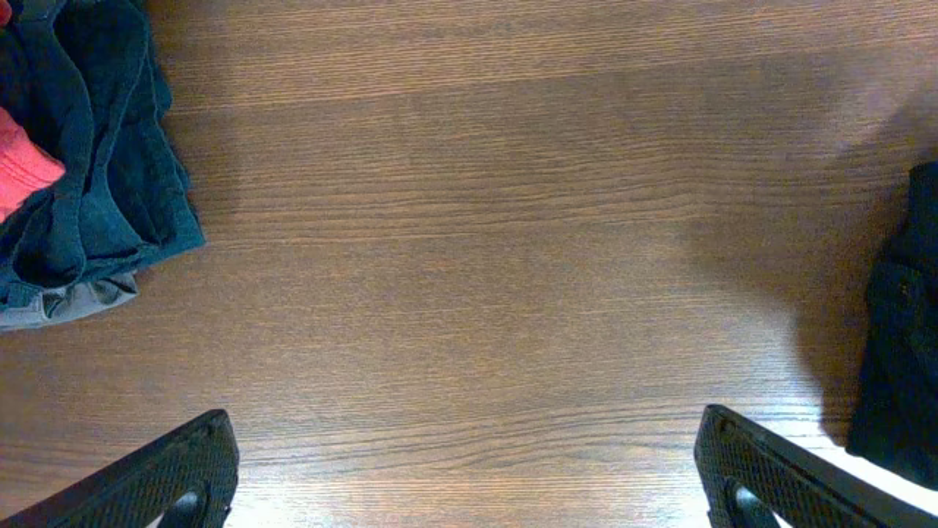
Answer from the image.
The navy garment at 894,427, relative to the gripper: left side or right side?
right
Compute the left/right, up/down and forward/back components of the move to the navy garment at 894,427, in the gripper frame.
0.283 m to the right, then 0.163 m down, then 0.165 m forward
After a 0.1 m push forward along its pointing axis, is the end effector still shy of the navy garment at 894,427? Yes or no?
yes
